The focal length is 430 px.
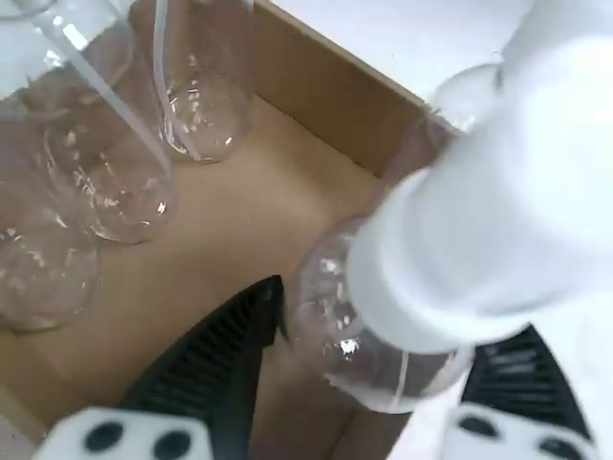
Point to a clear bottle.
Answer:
(330,287)

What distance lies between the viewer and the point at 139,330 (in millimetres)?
175

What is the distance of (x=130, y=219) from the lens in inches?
7.35

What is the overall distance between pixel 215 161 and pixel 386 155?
0.272 ft

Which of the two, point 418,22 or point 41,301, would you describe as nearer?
point 41,301

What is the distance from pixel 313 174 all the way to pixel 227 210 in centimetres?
4.7

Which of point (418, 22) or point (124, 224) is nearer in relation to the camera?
point (124, 224)

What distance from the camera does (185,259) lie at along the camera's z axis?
190 mm

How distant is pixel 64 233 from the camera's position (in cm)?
17.4

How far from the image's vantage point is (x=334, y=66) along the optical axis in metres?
0.187

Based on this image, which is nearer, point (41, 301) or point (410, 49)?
point (41, 301)

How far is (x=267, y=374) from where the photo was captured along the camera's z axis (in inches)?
6.90

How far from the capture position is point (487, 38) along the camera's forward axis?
0.271 m

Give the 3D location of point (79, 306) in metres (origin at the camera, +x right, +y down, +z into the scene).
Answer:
(-0.093, 0.030, 0.171)

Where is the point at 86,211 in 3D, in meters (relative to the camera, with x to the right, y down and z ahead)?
(-0.096, -0.008, 0.182)

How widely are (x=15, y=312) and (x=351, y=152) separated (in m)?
0.158

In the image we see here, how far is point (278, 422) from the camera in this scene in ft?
0.556

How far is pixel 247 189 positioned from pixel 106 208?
6.2cm
